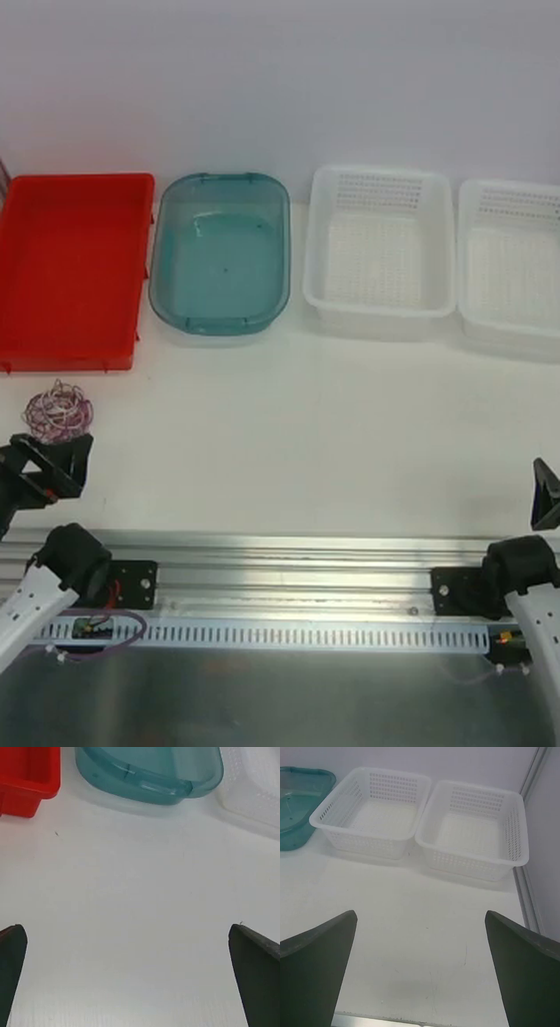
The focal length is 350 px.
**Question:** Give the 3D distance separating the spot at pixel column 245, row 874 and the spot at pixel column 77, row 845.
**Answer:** 29.8 centimeters.

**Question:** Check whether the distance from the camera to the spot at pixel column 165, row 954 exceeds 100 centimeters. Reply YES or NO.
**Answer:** NO.

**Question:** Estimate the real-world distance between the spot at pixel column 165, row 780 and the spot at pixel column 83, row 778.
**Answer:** 13.7 centimeters.

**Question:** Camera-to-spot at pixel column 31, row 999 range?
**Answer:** 36.5 centimeters.

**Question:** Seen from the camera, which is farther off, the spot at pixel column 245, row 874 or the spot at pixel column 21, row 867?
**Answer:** The spot at pixel column 245, row 874.

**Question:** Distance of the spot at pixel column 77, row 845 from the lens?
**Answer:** 47.9 centimeters.

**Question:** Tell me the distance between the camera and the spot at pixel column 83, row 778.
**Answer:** 53.9 centimeters.

